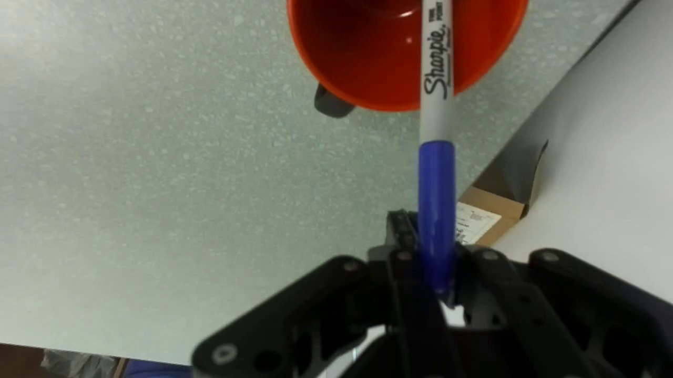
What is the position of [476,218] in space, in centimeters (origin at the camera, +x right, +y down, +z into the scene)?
(21.5, 4.4, 60.1)

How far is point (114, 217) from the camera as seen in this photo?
371 mm

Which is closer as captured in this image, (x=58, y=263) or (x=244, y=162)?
(x=244, y=162)

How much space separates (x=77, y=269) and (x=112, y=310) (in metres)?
0.10

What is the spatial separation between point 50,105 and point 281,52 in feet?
0.58

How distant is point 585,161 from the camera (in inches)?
20.27

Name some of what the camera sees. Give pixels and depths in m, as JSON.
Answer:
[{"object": "Sharpie pen", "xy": [436, 133], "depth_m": 0.136}]

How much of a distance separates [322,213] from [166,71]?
0.18 meters

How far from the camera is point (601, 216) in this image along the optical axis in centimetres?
47.0

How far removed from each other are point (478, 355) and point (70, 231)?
1.393ft

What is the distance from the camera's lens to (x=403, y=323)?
0.09 m

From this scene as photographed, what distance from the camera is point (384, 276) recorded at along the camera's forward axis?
124 millimetres

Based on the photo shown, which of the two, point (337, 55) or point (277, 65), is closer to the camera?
point (337, 55)

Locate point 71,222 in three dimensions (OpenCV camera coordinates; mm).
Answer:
(-260, 32, 377)

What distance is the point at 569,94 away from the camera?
0.57 metres

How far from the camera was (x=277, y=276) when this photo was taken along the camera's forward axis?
44.7cm

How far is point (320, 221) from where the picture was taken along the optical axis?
1.215 ft

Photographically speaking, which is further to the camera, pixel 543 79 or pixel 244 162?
pixel 244 162
